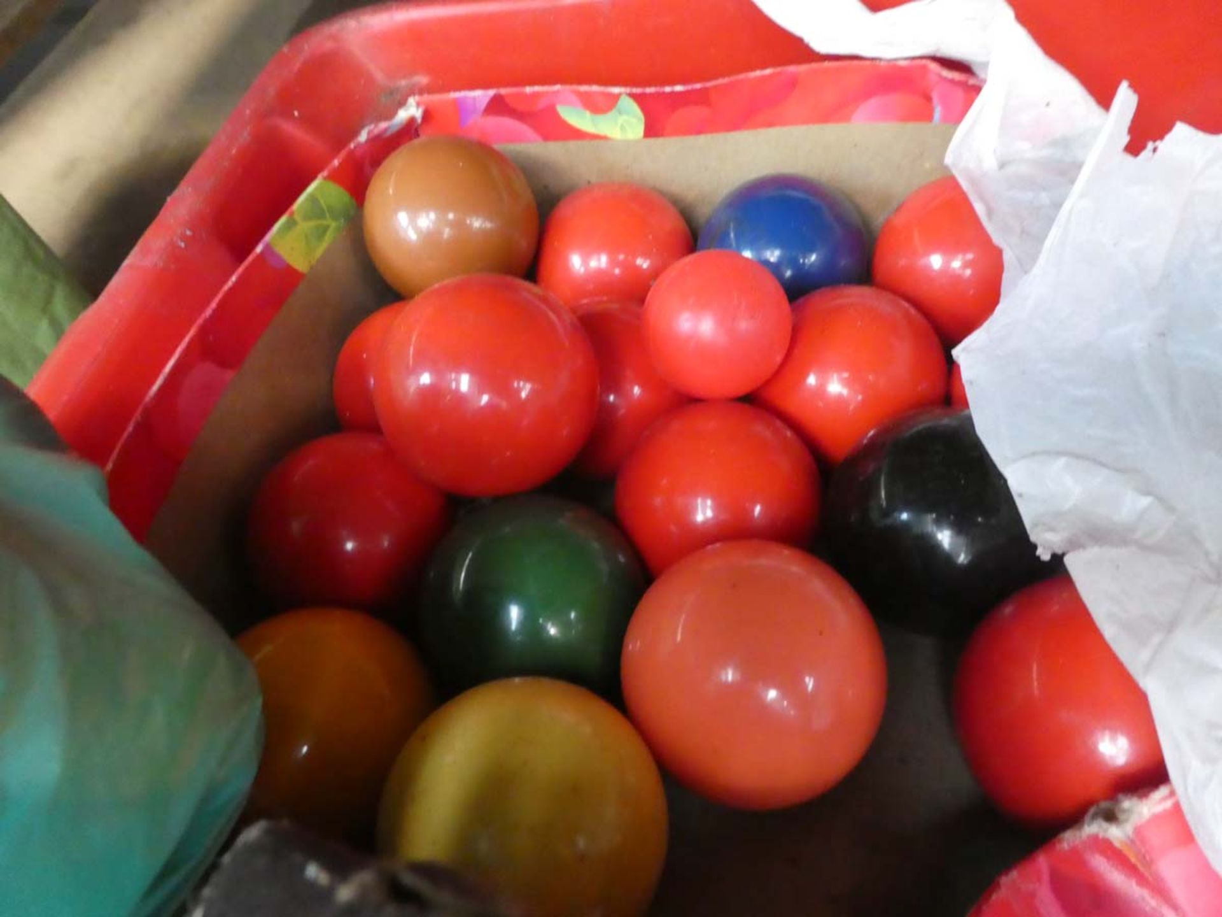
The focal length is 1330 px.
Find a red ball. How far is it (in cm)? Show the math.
Location: (755, 674)
Edges: (672, 566), (839, 781)
Size in pixels = sqrt((839 - 672)**2 + (781 - 566)**2) = 272 px
Actual size ~ 5.9 cm
Distance = focal length * actual size / size in pixels = 1330 * 5.9 / 272 = 28.8 cm
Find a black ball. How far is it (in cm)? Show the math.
Location: (929, 526)
Edges: (880, 428), (976, 621)
Size in pixels = sqrt((976 - 880)**2 + (621 - 428)**2) = 216 px
Actual size ~ 5.1 cm
Distance = focal length * actual size / size in pixels = 1330 * 5.1 / 216 = 31.4 cm
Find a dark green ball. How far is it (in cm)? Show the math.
Location: (529, 596)
Edges: (419, 618), (641, 574)
Size in pixels = sqrt((641 - 419)**2 + (618 - 574)**2) = 226 px
Actual size ~ 5.4 cm
Distance = focal length * actual size / size in pixels = 1330 * 5.4 / 226 = 31.8 cm
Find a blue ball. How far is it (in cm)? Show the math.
Location: (792, 232)
Edges: (714, 209), (869, 255)
Size in pixels = sqrt((869 - 714)**2 + (255 - 209)**2) = 162 px
Actual size ~ 4.5 cm
Distance = focal length * actual size / size in pixels = 1330 * 4.5 / 162 = 36.9 cm
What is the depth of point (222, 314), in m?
0.345
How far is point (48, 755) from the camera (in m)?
0.219
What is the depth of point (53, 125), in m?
0.530
